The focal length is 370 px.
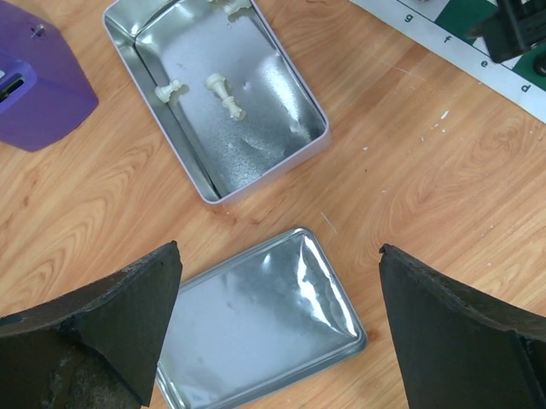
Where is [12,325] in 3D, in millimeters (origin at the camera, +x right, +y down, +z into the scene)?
(-49, 23, 70)

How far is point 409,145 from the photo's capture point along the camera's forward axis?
1.014 ft

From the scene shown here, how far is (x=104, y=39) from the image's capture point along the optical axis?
36.5 cm

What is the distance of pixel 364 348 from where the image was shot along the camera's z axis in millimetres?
311

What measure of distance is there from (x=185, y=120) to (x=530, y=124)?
0.295 meters

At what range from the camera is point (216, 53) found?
13.45 inches

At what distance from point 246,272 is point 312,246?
6.4cm

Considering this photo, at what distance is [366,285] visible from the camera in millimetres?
316

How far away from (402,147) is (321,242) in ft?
0.349

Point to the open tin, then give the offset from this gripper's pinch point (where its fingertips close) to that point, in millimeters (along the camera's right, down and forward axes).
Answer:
(303, 102), offset (24, -109, 177)

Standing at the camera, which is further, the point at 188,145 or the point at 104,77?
the point at 104,77

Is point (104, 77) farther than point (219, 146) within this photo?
Yes

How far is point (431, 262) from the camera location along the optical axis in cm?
30.5

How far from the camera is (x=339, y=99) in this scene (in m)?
0.321

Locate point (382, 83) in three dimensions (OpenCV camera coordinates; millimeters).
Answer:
(94, -104, 314)

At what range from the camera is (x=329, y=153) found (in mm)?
322

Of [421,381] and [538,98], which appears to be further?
[538,98]

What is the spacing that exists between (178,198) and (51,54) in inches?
6.76
